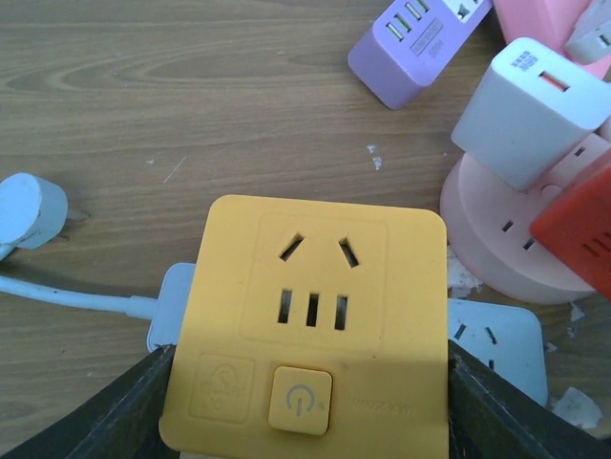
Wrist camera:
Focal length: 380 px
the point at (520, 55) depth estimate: 16.0 centimetres.
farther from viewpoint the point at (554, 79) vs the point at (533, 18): The point at (533, 18).
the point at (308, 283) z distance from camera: 8.5 centimetres.
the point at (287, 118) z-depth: 24.3 centimetres.
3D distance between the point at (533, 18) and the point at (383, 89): 9.6 centimetres.
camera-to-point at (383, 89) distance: 23.4 centimetres.
